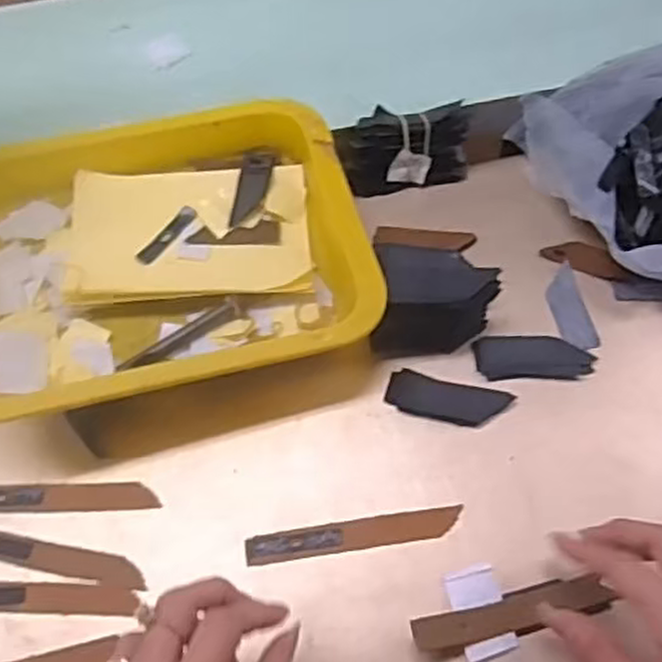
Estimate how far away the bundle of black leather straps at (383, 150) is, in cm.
55.5
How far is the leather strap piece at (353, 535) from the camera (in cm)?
44.3
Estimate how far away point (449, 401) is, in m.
0.478
